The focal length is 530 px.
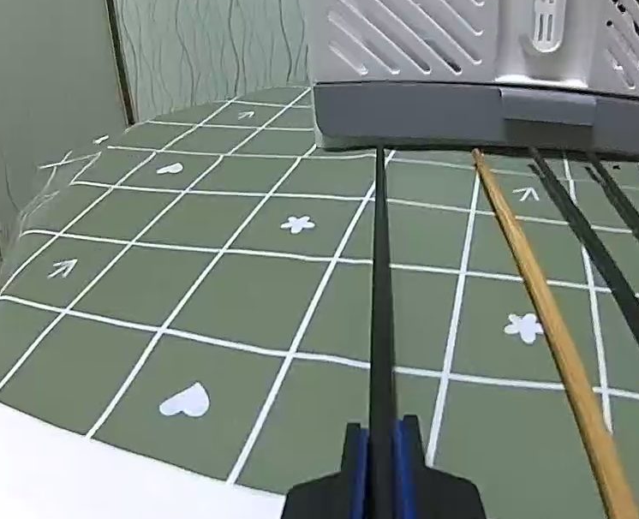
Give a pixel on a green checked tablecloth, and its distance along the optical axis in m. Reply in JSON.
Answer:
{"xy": [222, 301], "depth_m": 0.189}

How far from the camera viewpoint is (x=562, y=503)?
0.354ft

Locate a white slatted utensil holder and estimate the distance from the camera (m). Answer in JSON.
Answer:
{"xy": [504, 2], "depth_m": 0.246}

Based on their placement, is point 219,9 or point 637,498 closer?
point 637,498

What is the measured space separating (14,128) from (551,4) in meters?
0.706

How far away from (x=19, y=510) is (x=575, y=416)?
0.159 metres

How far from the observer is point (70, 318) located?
0.620 feet

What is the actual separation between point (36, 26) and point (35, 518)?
0.772 meters

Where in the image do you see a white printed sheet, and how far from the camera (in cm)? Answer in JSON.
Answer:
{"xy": [50, 516], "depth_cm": 11.6}

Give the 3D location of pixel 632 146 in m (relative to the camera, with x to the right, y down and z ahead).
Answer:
(0.179, -0.071, 0.263)

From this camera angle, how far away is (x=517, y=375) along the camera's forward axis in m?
0.145

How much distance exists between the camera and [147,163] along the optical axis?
0.309 m

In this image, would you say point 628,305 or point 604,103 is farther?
point 604,103

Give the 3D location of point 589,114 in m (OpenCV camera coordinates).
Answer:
(0.143, -0.082, 0.251)

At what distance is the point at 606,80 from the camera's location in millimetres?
256

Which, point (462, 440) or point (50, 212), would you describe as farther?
point (50, 212)

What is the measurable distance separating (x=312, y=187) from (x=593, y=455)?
0.182 metres

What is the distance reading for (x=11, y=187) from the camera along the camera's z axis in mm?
672

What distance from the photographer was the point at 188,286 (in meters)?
0.199

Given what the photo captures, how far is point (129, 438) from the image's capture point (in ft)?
0.455
